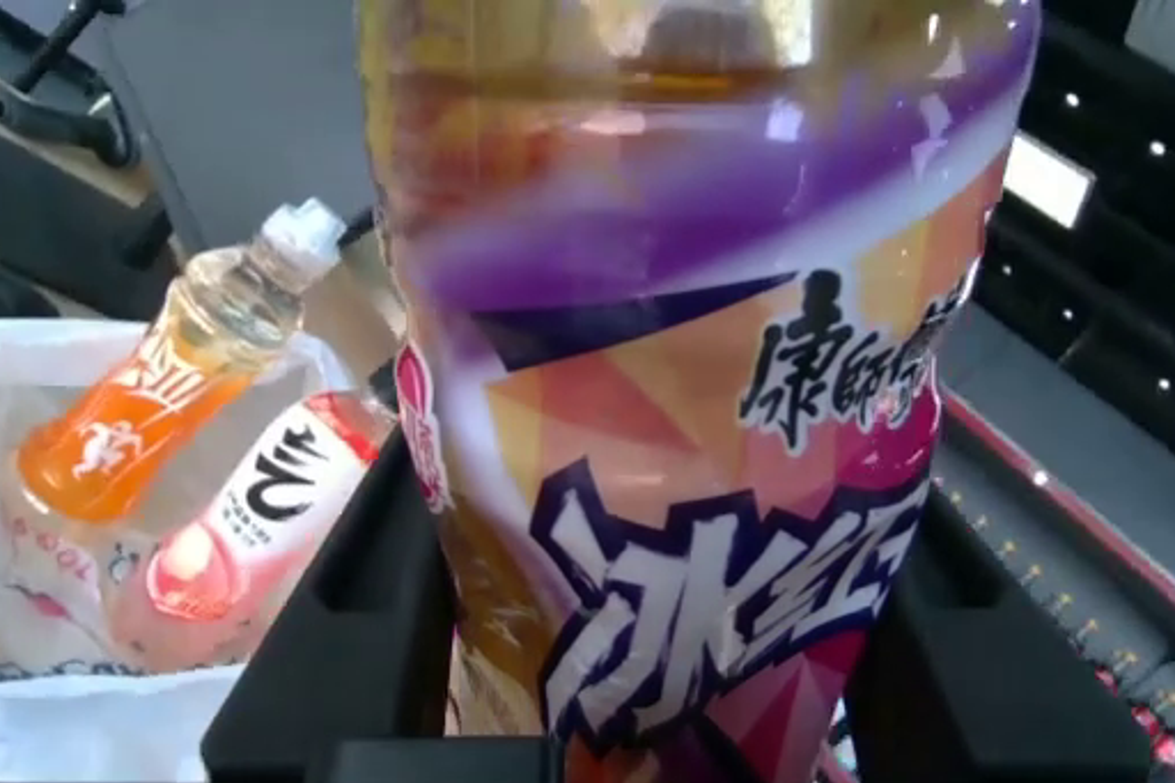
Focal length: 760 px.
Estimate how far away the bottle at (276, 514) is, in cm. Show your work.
True size ≈ 17.5 cm
Opposite edges: (141, 664), (377, 404)
Apparent size = sqrt((377 - 141)^2 + (664 - 404)^2) = 351 px
Depth = focal length * true size / apparent size = 760 * 17.5 / 351 = 37.9 cm
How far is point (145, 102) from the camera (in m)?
0.70
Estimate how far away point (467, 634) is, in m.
0.09
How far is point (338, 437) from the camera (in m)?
0.36
